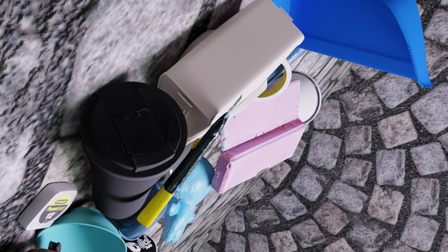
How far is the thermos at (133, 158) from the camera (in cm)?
53.3
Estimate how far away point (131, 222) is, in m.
0.685
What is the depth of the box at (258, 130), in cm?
86.5
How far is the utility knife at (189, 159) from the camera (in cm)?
50.2
